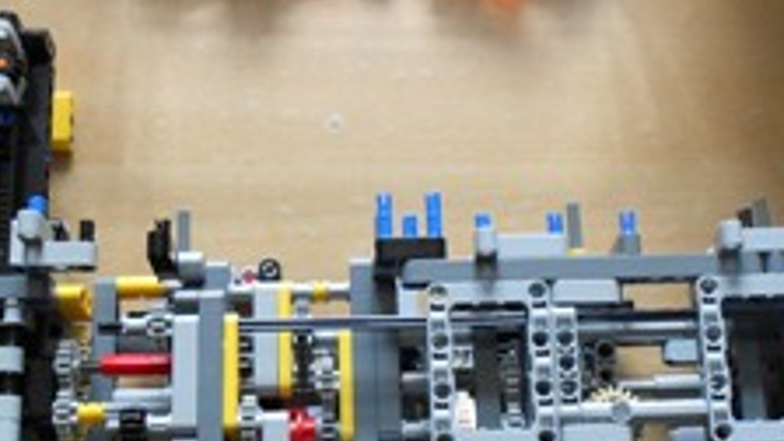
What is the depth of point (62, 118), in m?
0.452
